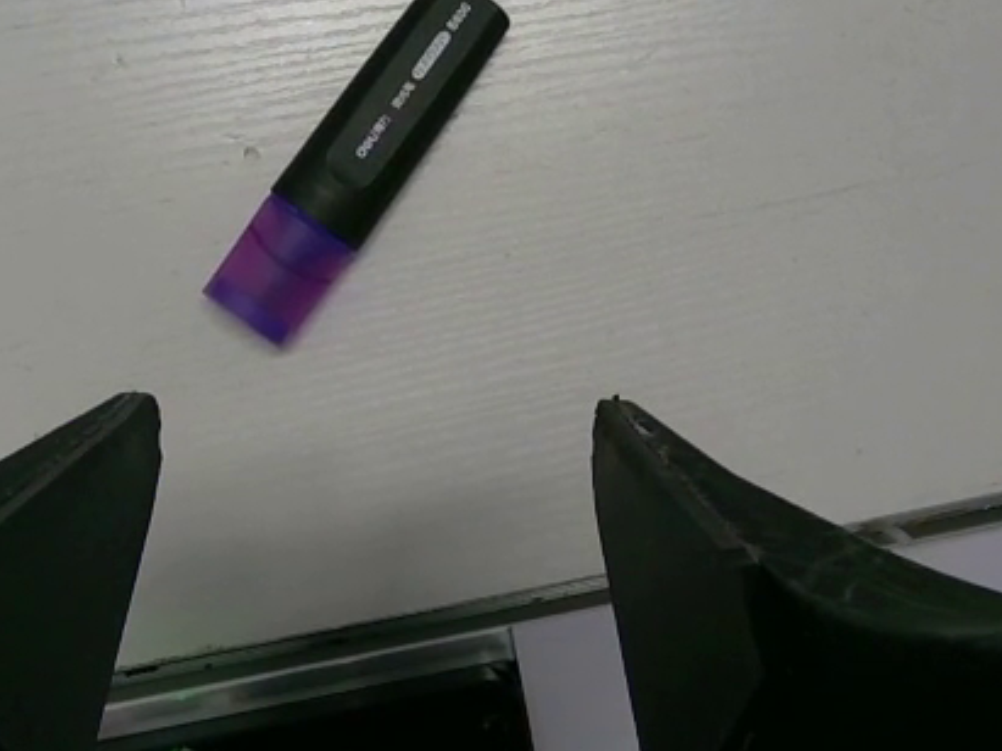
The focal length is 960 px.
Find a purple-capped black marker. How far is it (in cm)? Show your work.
Position in the image: (362, 154)
Edges: (319, 128), (401, 184)
Apparent size = √((401 - 319)² + (184 - 128)²) = 99 px
True size ≈ 2.5 cm
Distance = focal length · true size / apparent size = 960 · 2.5 / 99 = 24.2 cm
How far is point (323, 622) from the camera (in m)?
0.267
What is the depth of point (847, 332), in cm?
26.5
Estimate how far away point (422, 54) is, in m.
0.244
